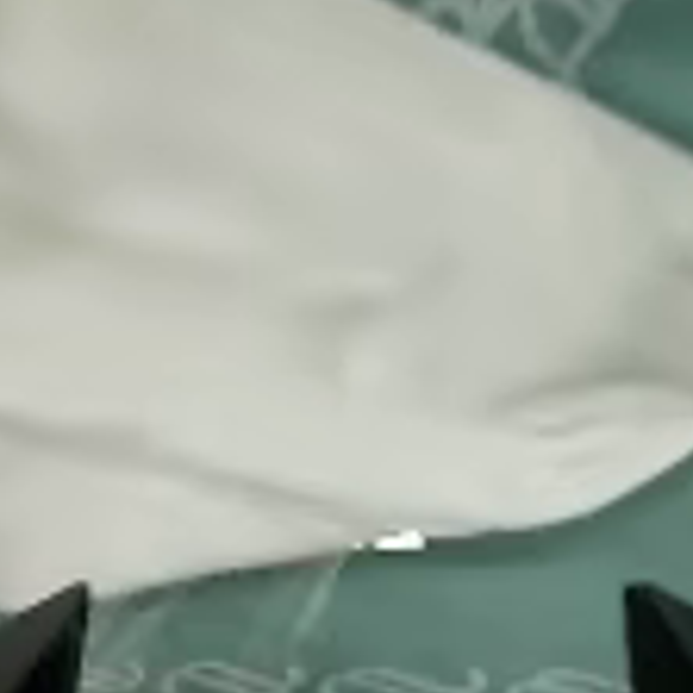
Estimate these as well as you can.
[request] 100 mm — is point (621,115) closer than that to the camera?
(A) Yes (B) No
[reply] B
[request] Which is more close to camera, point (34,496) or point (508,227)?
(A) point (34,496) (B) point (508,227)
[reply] B
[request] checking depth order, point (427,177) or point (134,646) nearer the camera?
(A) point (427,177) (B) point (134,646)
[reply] A
